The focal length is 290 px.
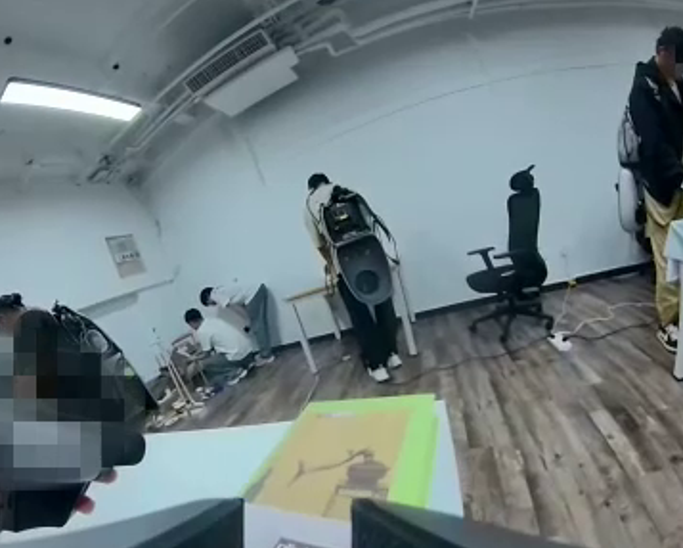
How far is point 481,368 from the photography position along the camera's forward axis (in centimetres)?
173.4

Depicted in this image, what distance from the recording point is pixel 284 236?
10.944 ft

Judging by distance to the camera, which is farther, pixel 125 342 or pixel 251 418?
pixel 125 342

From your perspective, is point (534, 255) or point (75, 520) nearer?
point (75, 520)

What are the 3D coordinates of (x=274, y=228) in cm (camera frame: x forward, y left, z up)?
(334.7, 75.3, 53.4)

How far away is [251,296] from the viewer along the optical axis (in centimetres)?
323.7

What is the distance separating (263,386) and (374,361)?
1181mm

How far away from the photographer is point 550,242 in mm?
2716

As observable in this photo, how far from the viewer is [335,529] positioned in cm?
14.5

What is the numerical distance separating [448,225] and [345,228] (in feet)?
4.769

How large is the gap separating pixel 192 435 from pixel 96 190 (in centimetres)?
403.1

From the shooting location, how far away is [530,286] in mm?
2074

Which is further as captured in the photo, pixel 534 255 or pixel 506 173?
pixel 506 173

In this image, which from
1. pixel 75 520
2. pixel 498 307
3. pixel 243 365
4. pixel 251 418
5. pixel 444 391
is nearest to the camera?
pixel 75 520

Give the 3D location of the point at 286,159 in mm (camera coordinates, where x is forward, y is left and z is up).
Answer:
(3207, 575, 1271)

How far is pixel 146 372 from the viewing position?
110.45 inches

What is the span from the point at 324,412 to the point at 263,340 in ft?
10.244

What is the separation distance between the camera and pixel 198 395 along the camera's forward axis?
2.671 meters

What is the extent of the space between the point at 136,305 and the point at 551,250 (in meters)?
4.641

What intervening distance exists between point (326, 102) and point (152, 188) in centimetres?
255.7

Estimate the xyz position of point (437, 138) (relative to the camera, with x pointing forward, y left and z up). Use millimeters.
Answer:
(2857, -935, 1332)

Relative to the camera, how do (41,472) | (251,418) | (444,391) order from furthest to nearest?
(251,418) > (444,391) > (41,472)

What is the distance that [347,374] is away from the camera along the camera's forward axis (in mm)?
2255
